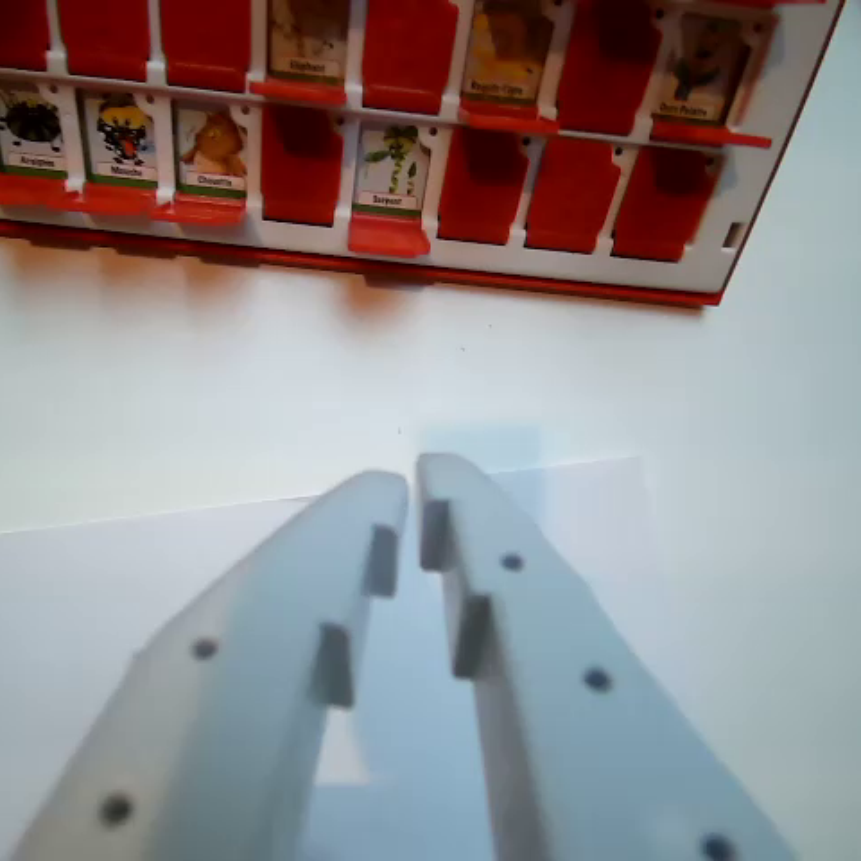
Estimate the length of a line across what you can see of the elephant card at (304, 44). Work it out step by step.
Actual span ~ 2.4 cm
Edge pixels: (269, 44), (347, 44)
Span in pixels = 347 - 269 = 78 px
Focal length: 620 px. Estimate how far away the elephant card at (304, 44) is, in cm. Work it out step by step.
Distance = focal length * actual span / span in pixels = 620 * 2.4 / 78 = 19.1 cm
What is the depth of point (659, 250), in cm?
22.6
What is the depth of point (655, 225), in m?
0.221
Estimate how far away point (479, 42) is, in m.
0.195
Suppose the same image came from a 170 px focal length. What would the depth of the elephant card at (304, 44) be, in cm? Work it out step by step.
Distance = focal length * actual span / span in pixels = 170 * 2.4 / 78 = 5.2 cm
